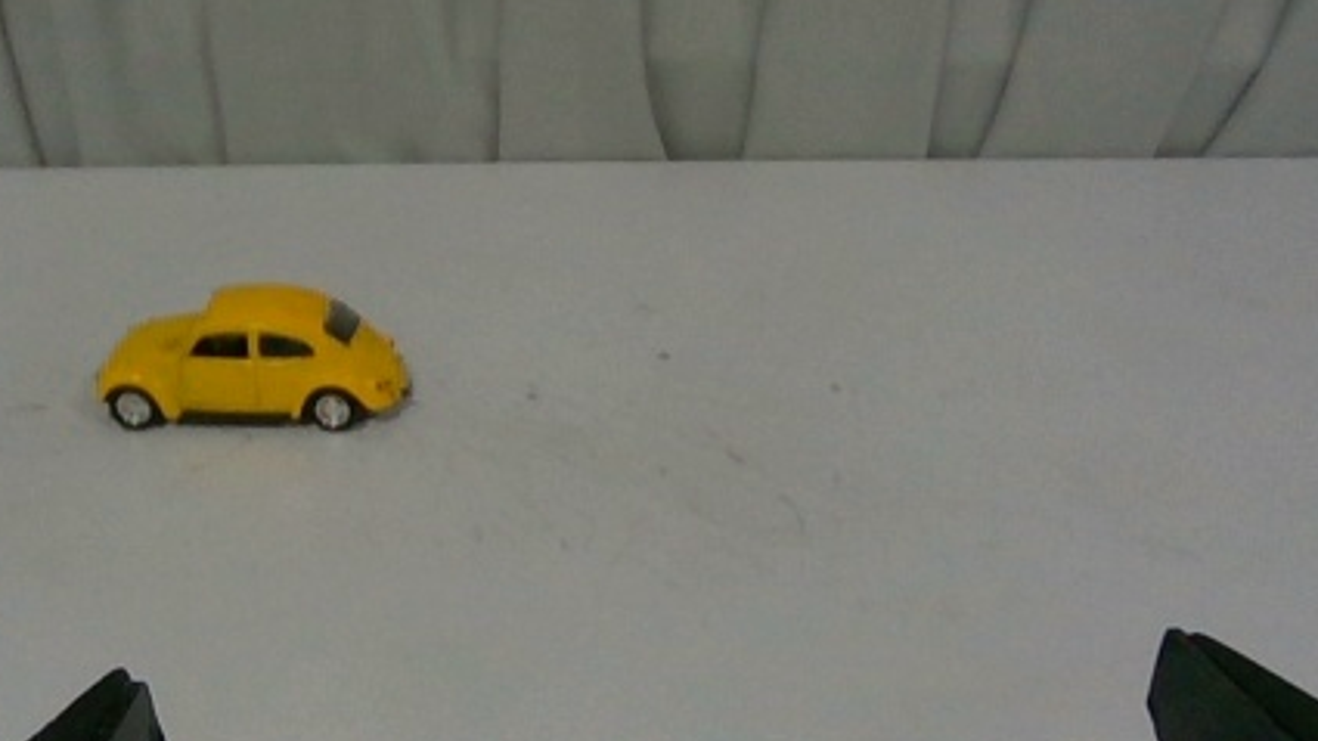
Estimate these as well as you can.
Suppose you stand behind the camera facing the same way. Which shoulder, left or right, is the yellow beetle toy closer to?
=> left
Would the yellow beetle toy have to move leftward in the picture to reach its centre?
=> no
